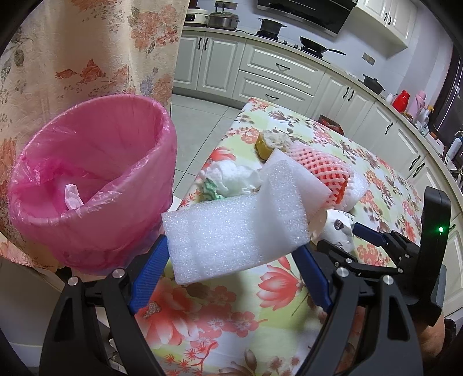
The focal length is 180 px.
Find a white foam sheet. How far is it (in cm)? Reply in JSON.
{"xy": [216, 238], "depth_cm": 11.3}
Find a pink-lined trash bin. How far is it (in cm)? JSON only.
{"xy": [113, 146], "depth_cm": 28.2}
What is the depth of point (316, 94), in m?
1.33
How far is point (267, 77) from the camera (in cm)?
136.0
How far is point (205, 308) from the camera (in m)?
0.15
